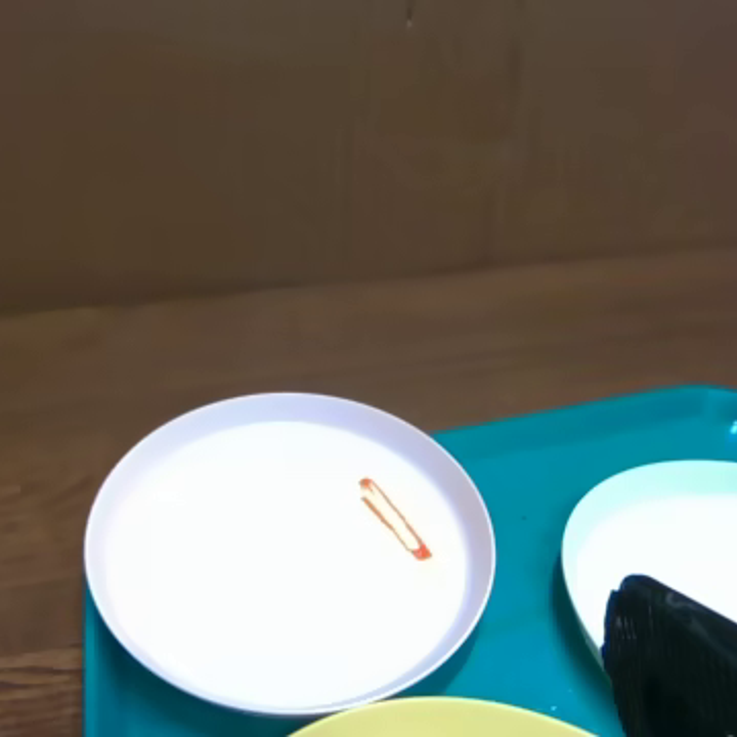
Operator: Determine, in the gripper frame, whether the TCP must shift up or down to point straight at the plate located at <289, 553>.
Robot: Down
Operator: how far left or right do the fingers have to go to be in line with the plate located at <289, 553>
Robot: Right: 2 mm
